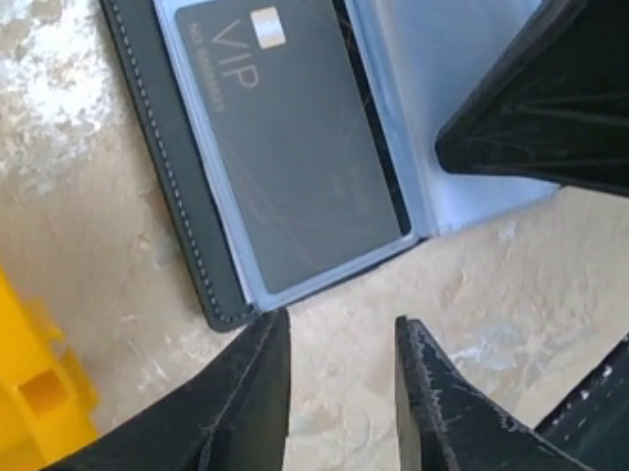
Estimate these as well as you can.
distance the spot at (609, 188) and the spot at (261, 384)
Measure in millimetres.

The distance is about 131 mm.

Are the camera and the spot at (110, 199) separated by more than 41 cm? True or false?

False

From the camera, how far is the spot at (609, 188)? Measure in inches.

I'd estimate 7.8 in.

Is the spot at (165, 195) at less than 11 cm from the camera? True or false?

False

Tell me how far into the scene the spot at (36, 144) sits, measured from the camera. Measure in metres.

I'd estimate 0.209 m.

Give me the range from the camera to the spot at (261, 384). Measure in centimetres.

About 11.1 cm from the camera.

